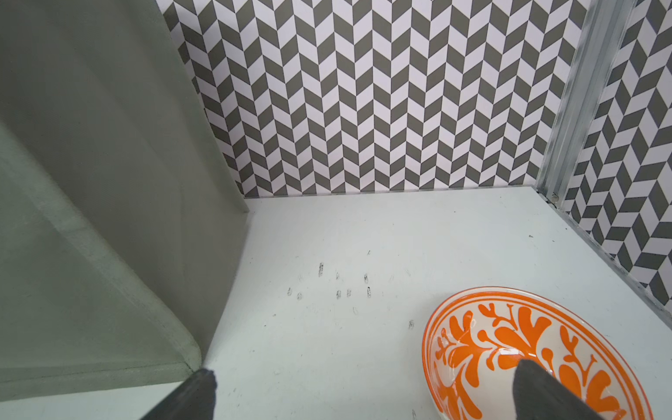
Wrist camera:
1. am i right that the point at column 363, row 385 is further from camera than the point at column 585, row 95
nope
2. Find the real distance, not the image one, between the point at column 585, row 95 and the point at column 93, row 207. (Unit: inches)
22.6
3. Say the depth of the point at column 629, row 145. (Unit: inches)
14.4
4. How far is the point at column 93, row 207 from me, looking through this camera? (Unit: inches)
6.8
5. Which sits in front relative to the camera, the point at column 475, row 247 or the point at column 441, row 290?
point at column 441, row 290
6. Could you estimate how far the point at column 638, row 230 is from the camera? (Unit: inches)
14.1
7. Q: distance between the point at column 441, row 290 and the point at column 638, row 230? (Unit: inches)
10.8
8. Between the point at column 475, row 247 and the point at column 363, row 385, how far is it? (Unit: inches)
8.6
